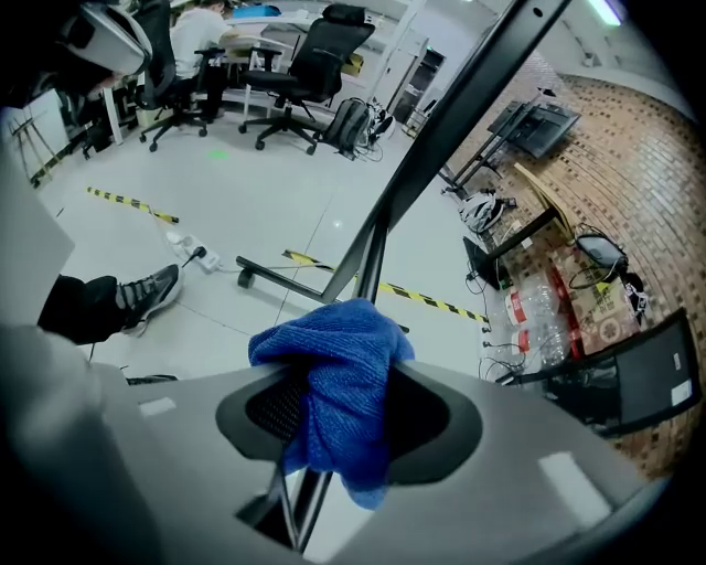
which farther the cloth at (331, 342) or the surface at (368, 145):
surface at (368, 145)
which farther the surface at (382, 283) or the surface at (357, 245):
surface at (382, 283)
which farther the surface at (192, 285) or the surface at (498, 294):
surface at (498, 294)
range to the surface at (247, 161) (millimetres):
743
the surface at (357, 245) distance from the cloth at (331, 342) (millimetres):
200
